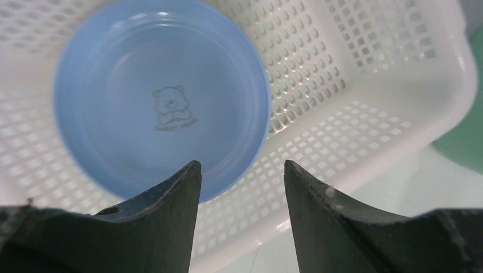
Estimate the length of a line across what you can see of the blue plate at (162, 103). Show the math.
Physical span ≈ 19.7 cm
Opposite edges: (55, 97), (270, 102)
Span in the image = √((270 − 55)² + (102 − 97)²) = 215 px
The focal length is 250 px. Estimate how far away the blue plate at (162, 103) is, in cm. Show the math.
Depth = focal length × physical span / span in the image = 250 × 19.7 / 215 = 22.9 cm
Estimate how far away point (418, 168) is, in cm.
30.3
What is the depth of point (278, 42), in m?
0.266
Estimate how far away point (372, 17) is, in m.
0.214
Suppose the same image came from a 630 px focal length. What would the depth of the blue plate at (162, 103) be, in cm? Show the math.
Depth = focal length × physical span / span in the image = 630 × 19.7 / 215 = 57.7 cm
